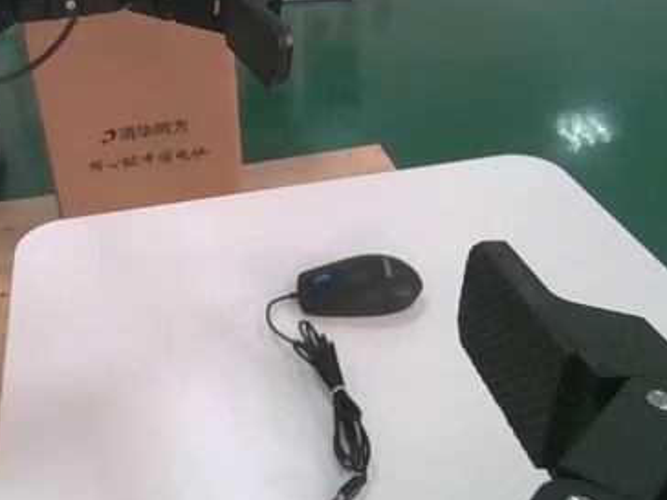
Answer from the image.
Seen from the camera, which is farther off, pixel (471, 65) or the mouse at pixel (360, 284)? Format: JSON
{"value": "pixel (471, 65)"}
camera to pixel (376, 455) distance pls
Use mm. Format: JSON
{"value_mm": 577}
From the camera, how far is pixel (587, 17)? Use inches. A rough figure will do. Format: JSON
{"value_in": 112}
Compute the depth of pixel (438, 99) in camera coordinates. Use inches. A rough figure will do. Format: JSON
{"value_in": 94}
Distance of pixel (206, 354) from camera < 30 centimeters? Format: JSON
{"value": false}
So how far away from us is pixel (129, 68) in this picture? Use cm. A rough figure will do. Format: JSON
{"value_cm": 151}
